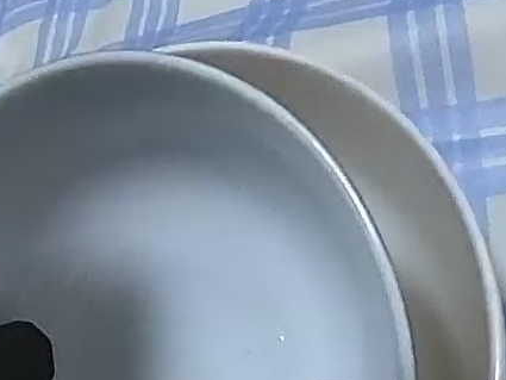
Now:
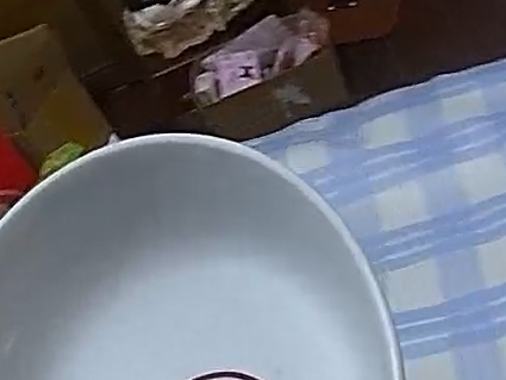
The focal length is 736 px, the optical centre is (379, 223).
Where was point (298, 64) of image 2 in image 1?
out of view
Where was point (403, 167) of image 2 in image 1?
out of view
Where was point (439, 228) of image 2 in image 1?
out of view
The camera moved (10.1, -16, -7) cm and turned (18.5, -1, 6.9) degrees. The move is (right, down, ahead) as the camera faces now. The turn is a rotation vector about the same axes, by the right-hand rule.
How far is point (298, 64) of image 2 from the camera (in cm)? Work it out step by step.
Match in image 1: out of view, so can't triangulate
Depth ≈ 114.0 cm
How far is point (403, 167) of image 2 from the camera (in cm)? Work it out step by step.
Match in image 1: out of view, so can't triangulate
Depth ≈ 42.3 cm
